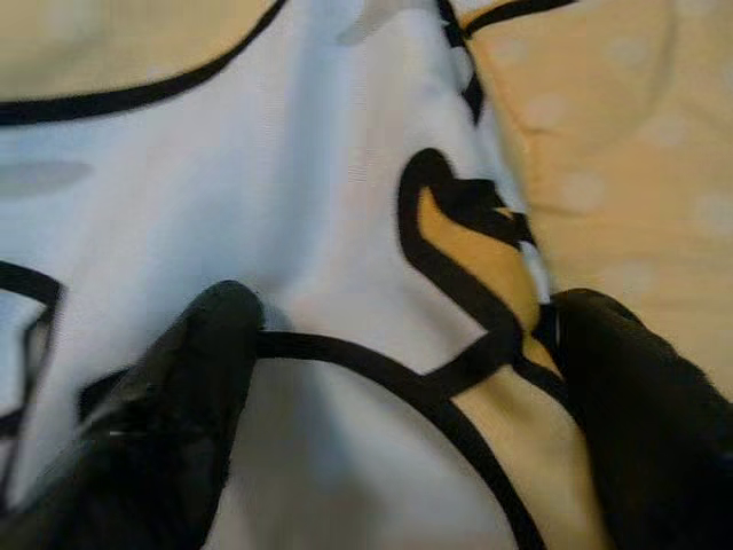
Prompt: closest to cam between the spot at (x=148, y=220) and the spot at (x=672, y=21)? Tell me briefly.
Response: It looks like the spot at (x=148, y=220) is nearer.

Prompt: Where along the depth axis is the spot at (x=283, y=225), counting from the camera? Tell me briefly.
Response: About 10.4 cm from the camera.

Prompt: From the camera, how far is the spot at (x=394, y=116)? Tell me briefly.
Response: Close to 10.9 cm.

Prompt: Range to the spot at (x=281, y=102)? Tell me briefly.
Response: The spot at (x=281, y=102) sits about 11.0 cm away.

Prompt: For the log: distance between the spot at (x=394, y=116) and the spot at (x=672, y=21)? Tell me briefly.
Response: About 8.8 cm, straight-line.

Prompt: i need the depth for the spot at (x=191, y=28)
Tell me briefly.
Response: Close to 11.6 cm.

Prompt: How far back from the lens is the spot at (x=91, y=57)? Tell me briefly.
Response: Around 11.4 cm.

